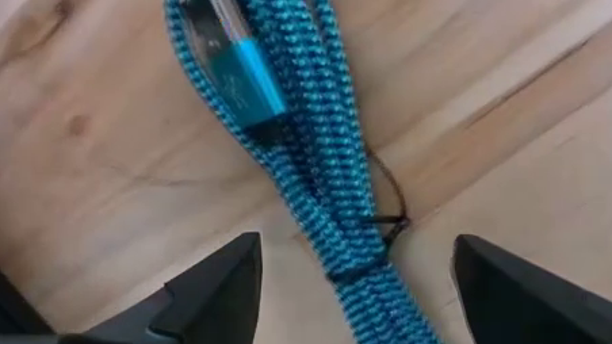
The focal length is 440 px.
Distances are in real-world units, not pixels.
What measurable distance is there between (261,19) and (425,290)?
7.6cm

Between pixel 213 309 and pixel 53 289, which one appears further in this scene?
pixel 53 289

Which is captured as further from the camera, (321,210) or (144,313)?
(321,210)

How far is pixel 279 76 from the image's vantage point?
9.5 cm

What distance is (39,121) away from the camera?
0.370ft

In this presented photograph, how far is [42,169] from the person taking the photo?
0.12 meters

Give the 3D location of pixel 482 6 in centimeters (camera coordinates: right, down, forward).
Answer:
(3.7, -3.5, 9.0)

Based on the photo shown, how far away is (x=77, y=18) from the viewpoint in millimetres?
104

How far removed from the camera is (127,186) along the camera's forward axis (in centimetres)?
11.5

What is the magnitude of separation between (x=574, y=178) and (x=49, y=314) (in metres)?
0.15

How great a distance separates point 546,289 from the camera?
73mm

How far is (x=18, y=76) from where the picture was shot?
11.0cm

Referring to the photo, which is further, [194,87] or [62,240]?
[62,240]

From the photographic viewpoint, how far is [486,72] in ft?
0.31

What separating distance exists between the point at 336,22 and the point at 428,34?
0.02 metres

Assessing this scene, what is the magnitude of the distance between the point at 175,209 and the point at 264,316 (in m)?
0.04

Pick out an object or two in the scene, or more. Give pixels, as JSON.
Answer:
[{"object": "teal-blue cable", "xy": [287, 136]}]

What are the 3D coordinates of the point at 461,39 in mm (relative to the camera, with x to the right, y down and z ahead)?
(33, -28, 93)
